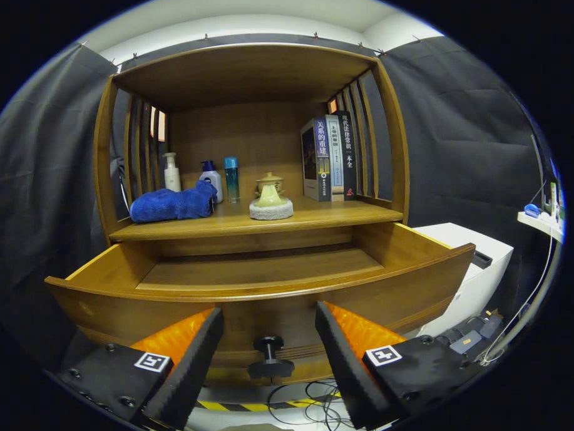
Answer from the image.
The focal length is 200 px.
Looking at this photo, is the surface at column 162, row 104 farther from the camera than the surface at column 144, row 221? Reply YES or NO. YES
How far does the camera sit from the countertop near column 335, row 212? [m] ~0.379 metres
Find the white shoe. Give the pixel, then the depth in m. No white shoe in view
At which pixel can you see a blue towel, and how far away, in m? column 173, row 204, 0.346 metres
